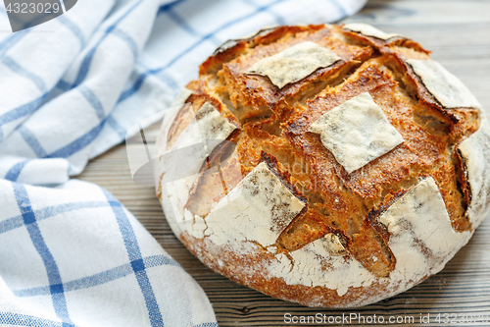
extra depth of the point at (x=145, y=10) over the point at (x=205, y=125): 11.6 cm
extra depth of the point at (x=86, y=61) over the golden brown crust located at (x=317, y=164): 12.7 cm
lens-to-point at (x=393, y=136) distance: 38.9 cm
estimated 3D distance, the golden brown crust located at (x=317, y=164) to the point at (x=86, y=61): 23.9 cm
